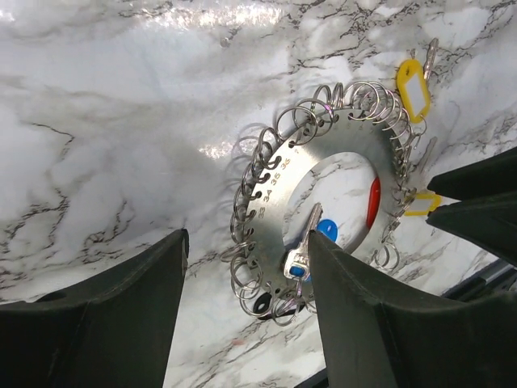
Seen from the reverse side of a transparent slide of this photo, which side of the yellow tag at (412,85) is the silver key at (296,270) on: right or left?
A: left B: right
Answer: B
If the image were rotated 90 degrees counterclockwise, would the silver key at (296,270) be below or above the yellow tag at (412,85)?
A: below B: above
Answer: A
